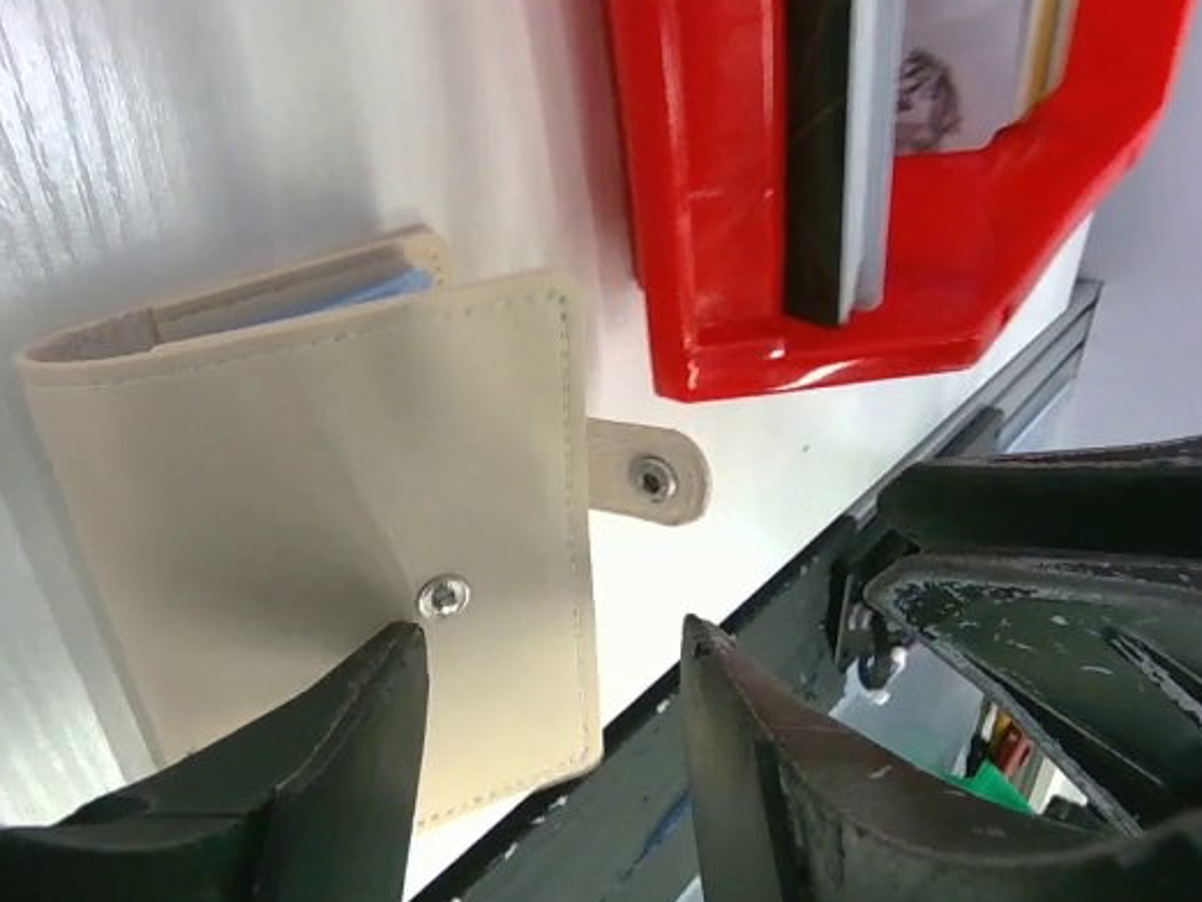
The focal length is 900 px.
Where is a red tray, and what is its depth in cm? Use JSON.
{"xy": [981, 220], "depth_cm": 21.9}
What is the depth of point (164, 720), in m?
0.142
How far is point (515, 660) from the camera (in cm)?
16.2
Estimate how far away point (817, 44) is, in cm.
15.6
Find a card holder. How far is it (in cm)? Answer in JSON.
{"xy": [289, 474], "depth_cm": 12.9}
